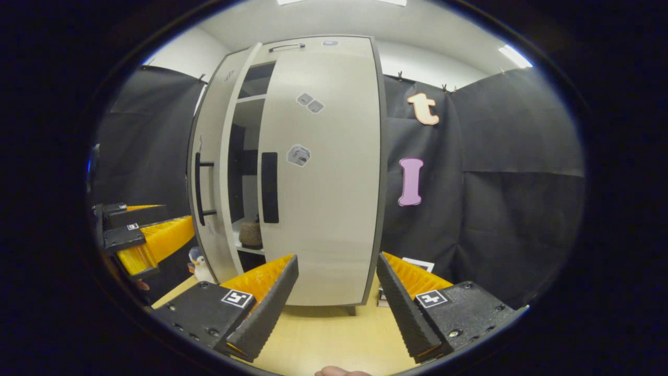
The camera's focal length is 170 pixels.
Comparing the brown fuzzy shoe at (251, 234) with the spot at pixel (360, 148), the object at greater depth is the brown fuzzy shoe at (251, 234).
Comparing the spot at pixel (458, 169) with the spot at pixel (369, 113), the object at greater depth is the spot at pixel (458, 169).
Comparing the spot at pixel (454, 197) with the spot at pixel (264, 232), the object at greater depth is the spot at pixel (454, 197).
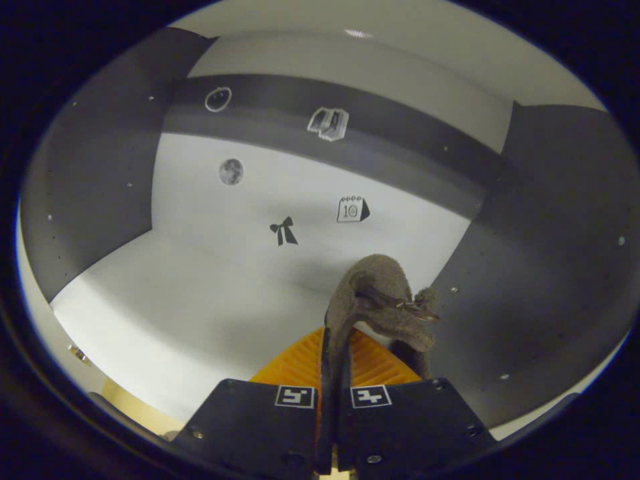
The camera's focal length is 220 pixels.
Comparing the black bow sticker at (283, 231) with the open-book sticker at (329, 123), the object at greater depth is the black bow sticker.
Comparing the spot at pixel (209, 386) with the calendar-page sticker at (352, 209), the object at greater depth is the calendar-page sticker at (352, 209).
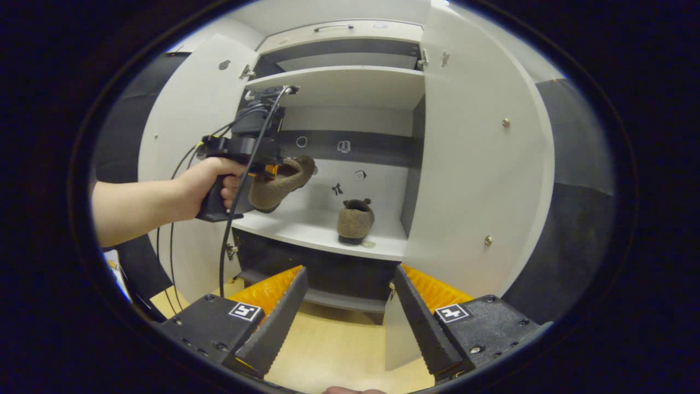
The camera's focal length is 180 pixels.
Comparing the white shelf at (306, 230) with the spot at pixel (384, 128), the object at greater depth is the spot at pixel (384, 128).
